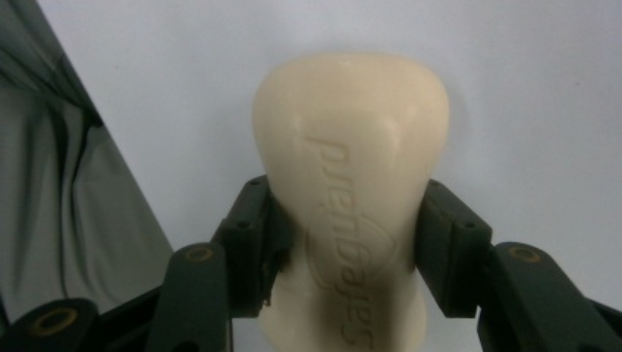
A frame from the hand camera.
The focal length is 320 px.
nearer the camera? the surface at (486, 182) or the surface at (395, 308)
surface at (395, 308)
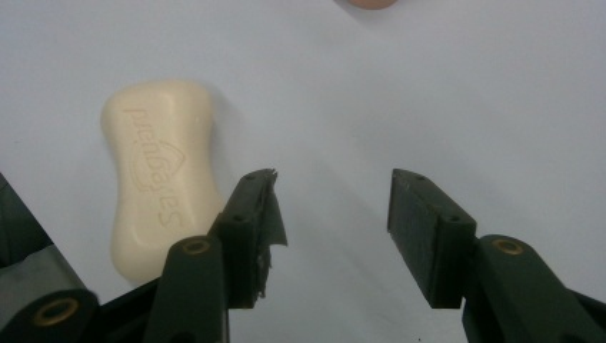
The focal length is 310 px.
nearer the camera? the surface at (449, 247) or the surface at (578, 225)
surface at (449, 247)
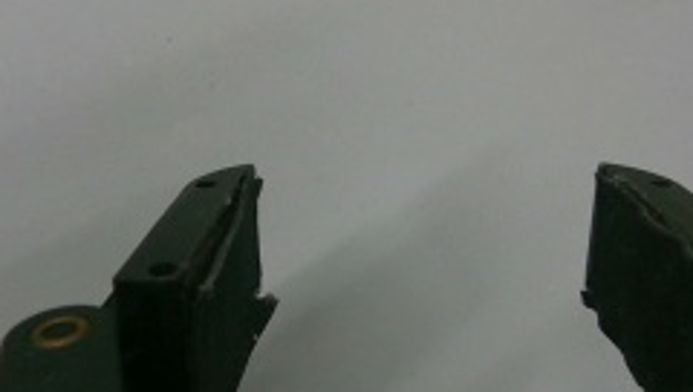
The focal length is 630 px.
nearer the camera? the surface at (385, 327) or the surface at (440, 53)
surface at (385, 327)
